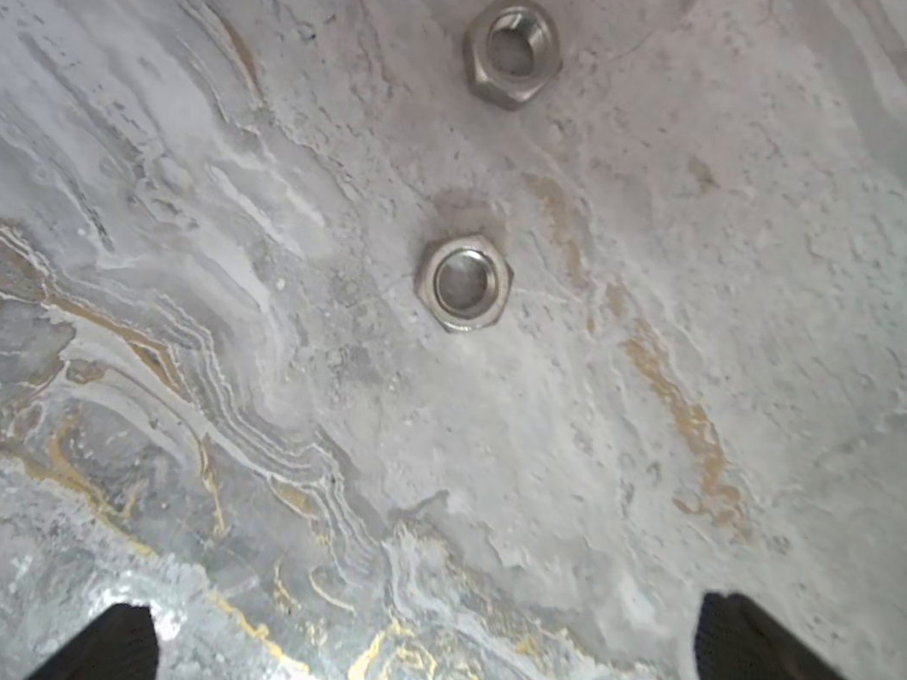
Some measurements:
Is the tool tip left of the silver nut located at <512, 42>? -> Yes
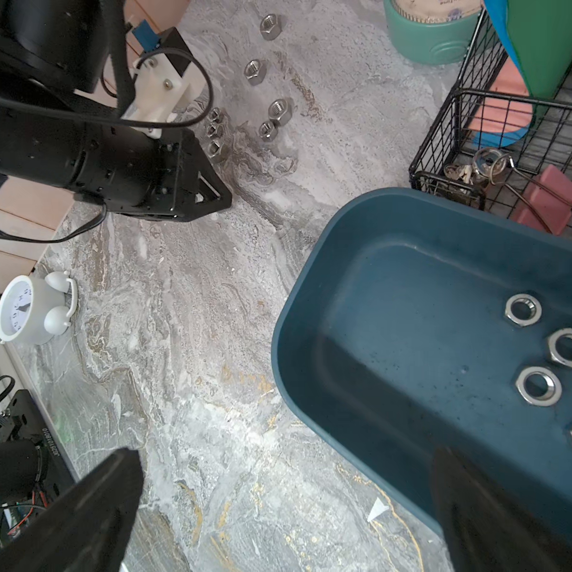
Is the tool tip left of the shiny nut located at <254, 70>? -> No
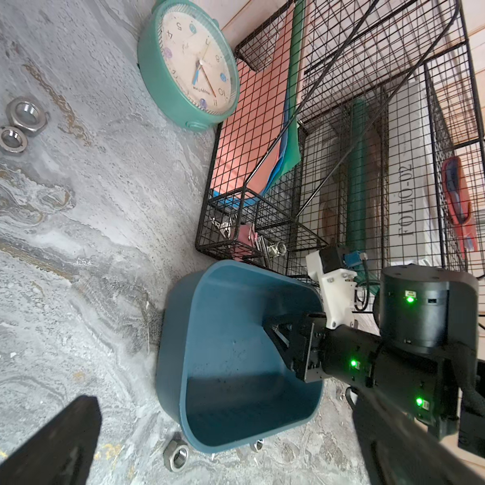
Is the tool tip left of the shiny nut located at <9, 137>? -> No
